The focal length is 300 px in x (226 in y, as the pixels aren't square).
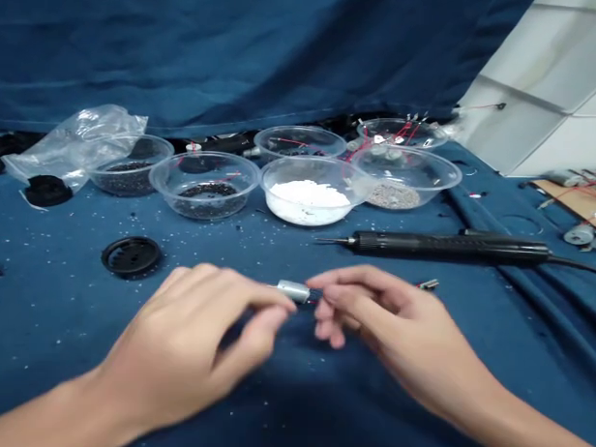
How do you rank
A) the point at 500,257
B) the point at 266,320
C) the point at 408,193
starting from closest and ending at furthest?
1. the point at 266,320
2. the point at 500,257
3. the point at 408,193

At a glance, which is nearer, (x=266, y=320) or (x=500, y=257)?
(x=266, y=320)

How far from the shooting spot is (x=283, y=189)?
0.44 metres

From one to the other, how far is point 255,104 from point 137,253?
35.9 centimetres

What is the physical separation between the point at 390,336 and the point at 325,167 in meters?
0.36

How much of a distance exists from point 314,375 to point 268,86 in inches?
19.31

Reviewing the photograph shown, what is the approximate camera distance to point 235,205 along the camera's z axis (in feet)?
1.34

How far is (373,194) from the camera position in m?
0.48

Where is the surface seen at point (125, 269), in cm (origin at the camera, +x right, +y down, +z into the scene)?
(-17.9, 6.4, 28.7)

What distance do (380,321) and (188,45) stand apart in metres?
0.50

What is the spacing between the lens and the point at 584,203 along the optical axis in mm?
530

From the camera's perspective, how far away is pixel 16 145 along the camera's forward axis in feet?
1.37

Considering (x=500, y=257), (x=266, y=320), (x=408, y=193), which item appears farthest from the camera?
(x=408, y=193)

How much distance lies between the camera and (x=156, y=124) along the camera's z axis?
0.46m

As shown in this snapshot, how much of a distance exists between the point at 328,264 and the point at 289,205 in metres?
0.12

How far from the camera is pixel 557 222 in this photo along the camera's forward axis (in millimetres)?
492

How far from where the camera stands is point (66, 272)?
0.926 ft

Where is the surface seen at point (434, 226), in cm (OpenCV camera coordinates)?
(17.5, 0.6, 45.0)

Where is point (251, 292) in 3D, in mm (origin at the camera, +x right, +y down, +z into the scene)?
(-24, 47, 154)

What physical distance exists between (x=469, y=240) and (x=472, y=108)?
42.7 centimetres

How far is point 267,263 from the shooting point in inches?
13.48
